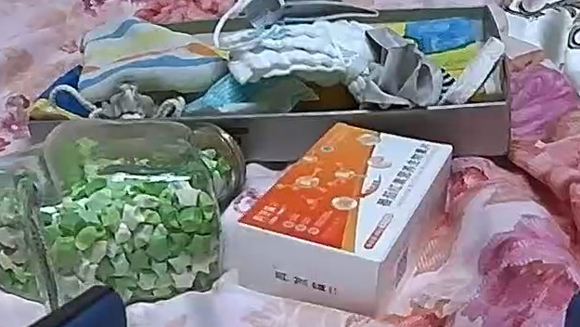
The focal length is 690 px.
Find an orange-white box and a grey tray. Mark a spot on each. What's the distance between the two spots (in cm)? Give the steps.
Orange-white box: pixel (329, 234), depth ≈ 32.4 cm
Grey tray: pixel (474, 129), depth ≈ 43.3 cm
Difference across the image ≈ 10.2 cm
Depth difference = 43.3 - 32.4 = 10.9 cm
Straight-line distance = sqrt(difference across the image^2 + depth difference^2) = sqrt(10.2^2 + 10.9^2) = 14.9 cm
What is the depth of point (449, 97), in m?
0.428
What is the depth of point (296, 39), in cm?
47.8
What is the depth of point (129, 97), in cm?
48.1
